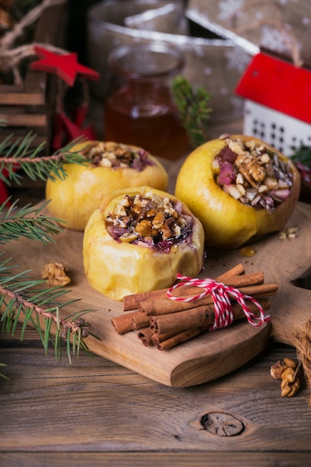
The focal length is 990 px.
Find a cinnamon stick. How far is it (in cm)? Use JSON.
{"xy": [206, 300], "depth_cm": 55.3}
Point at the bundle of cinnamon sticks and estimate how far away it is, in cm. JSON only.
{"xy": [187, 315], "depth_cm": 53.8}
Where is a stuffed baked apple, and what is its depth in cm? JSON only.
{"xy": [101, 180], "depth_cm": 61.8}
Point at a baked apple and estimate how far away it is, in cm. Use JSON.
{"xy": [238, 189], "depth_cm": 60.6}
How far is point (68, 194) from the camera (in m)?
0.624
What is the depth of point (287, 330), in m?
0.564
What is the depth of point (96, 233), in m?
0.572
